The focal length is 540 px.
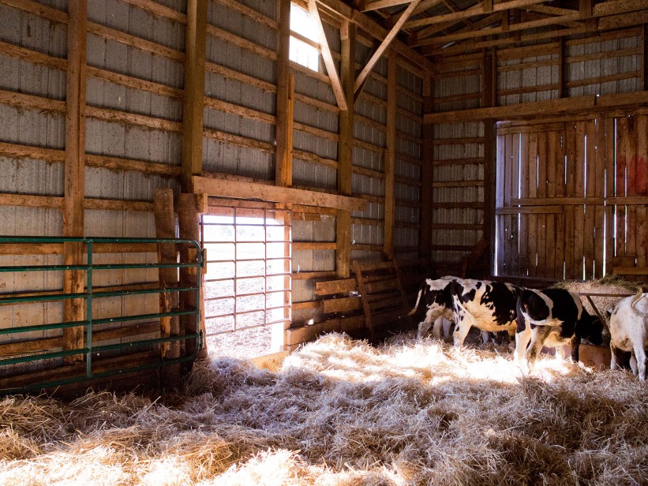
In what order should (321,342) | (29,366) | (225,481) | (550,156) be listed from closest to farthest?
(225,481), (29,366), (321,342), (550,156)

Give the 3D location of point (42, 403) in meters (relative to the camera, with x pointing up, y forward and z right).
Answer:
(-1.46, 4.90, -2.57)

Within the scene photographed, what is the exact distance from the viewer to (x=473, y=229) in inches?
498

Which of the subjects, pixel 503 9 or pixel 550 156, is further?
pixel 550 156

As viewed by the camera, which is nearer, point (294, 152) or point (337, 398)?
point (337, 398)

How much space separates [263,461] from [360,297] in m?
6.40

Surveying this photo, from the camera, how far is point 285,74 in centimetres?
844

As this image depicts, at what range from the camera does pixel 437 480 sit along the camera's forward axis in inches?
143

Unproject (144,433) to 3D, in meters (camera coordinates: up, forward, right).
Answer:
(-1.59, 4.50, -1.50)

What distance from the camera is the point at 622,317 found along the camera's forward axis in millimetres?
6778

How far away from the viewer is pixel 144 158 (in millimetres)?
6498

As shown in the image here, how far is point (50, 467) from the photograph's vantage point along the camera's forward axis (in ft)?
12.2

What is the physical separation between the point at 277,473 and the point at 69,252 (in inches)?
134

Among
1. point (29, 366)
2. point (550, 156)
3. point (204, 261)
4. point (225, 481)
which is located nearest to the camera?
point (225, 481)

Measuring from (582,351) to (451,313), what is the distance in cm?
245

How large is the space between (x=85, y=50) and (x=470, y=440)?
5.44m

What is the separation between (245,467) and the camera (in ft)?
12.8

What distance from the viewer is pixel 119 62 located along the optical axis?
623 cm

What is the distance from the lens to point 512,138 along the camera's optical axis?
12.7 meters

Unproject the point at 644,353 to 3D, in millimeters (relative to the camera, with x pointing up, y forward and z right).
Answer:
(-1330, 6399, 3842)

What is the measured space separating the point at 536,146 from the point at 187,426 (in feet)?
34.4

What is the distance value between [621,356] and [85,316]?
6.61 m

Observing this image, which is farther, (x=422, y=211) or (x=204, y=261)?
(x=422, y=211)
